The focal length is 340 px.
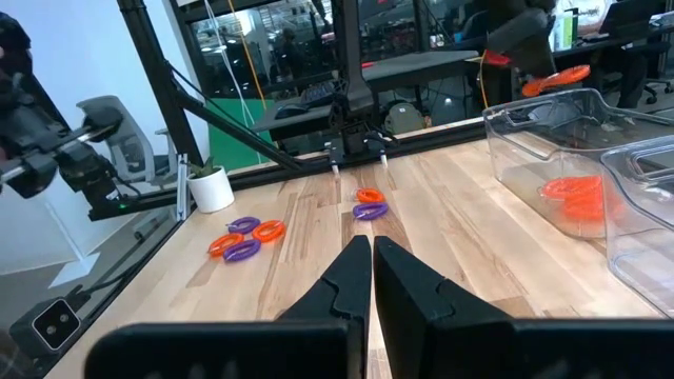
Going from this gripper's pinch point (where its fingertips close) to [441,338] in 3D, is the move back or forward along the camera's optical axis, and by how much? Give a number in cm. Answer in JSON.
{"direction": "back", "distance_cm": 5.4}

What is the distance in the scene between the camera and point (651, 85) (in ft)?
8.628

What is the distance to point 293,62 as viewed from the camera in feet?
11.098

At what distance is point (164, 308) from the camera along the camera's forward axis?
0.413 m

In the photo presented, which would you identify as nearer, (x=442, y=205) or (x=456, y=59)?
(x=442, y=205)

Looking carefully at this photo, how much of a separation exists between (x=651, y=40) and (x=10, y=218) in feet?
15.020

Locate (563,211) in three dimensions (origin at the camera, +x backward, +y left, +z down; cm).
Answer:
(-40.3, -26.4, 2.4)

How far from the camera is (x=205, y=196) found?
0.669 metres

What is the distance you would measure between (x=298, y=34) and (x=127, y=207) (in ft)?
9.718

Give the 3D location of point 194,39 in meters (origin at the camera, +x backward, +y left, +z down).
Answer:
(-3.288, 1.412, -1.459)

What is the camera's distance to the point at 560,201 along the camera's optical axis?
409 mm

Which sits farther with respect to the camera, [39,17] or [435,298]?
[39,17]

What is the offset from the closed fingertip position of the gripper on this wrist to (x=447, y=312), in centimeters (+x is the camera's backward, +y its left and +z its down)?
(4.7, -0.9, 0.3)

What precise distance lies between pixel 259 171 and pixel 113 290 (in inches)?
15.52

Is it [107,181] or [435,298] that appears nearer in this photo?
[435,298]

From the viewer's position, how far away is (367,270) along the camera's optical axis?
0.263ft

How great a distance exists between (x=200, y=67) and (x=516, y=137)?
353.7 centimetres

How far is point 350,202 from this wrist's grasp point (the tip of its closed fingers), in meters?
0.476

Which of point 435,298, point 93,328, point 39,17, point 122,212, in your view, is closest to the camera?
point 435,298

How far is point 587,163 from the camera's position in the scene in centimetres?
32.8

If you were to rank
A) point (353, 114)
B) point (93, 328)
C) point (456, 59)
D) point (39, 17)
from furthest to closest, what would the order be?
point (39, 17)
point (456, 59)
point (353, 114)
point (93, 328)

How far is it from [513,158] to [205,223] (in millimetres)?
528

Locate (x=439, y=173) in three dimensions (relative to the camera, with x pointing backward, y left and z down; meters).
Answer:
(-0.616, -0.178, -0.031)

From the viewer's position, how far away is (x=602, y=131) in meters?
0.482

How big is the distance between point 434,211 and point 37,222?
302.2cm

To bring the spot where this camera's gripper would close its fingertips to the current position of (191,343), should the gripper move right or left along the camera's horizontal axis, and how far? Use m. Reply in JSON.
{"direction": "left", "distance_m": 0.026}

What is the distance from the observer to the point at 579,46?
6.834ft
